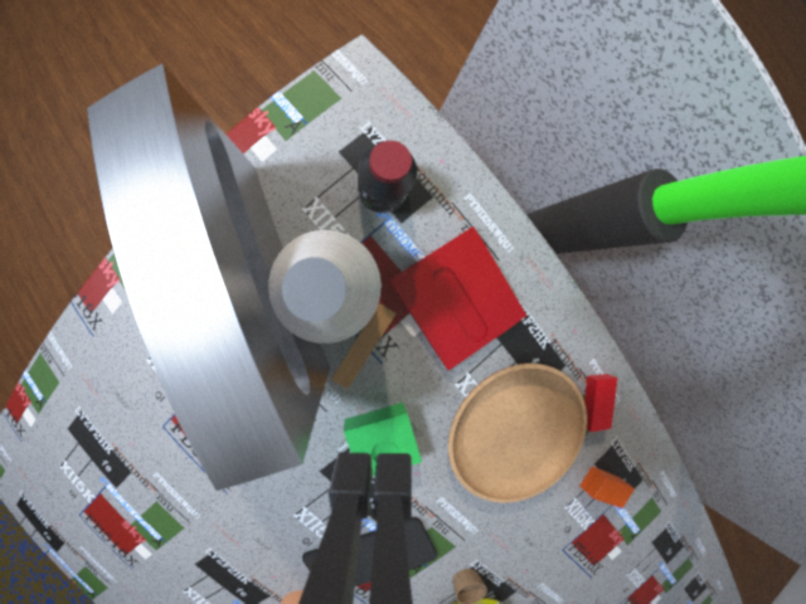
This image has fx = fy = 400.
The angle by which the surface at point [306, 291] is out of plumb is 90°.
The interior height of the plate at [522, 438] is 1.8 centimeters.
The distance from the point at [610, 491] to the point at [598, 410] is 10.5 centimeters.
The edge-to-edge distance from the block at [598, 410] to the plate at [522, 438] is 0.7 centimeters.
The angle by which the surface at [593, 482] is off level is 89°.
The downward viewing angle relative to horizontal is 83°.
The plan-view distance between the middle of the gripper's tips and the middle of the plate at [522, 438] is 19.0 centimeters.
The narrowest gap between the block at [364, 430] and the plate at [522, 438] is 2.8 centimeters.
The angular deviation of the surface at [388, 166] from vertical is 90°.
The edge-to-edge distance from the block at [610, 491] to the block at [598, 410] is 5.6 centimeters.
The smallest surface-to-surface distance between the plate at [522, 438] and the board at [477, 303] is 2.7 centimeters.
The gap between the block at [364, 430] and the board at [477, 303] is 5.4 centimeters.
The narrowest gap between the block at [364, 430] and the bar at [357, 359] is 3.0 centimeters.
